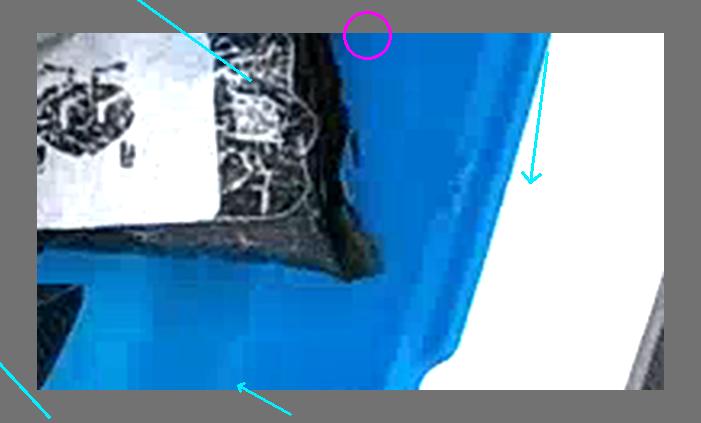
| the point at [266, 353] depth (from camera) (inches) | 9.5 |
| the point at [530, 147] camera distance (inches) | 11.4 |
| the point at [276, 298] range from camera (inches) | 9.6 |
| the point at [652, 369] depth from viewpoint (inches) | 62.7 |
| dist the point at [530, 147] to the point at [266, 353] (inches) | 5.3 |
